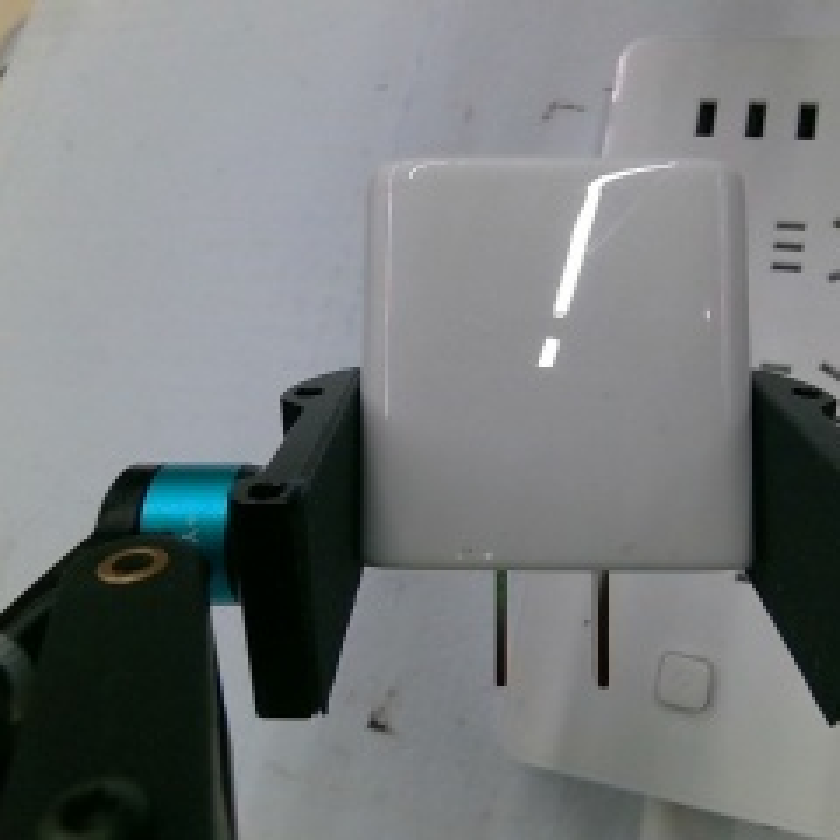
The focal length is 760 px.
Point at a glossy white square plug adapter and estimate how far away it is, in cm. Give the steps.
Pixel: (558, 355)
Edge pixels: (556, 162), (556, 568)
Span in pixels = 568 − 162 = 406 px
Physical span ≈ 5.0 cm
Distance = focal length × physical span ÷ span in pixels = 760 × 5.0 ÷ 406 = 9.4 cm
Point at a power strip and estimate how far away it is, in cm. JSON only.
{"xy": [701, 733], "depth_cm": 17.7}
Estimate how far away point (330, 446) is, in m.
0.084
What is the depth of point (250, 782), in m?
0.226
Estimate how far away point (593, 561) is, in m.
0.094
